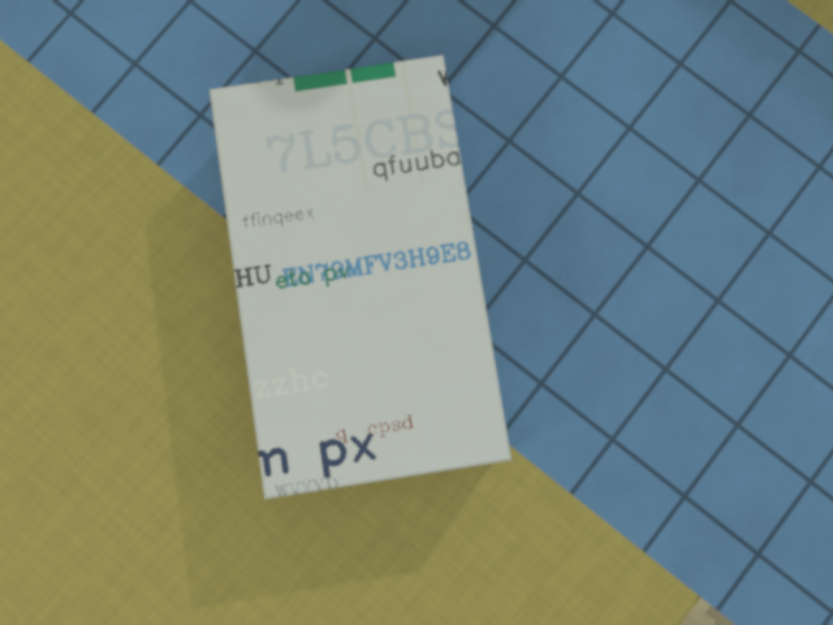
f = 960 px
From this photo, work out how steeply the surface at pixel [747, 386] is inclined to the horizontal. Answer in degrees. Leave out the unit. 0
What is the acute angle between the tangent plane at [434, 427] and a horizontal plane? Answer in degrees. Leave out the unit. 0
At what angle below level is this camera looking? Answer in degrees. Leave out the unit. 82
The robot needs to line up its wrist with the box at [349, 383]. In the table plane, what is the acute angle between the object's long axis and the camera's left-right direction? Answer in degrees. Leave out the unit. 81
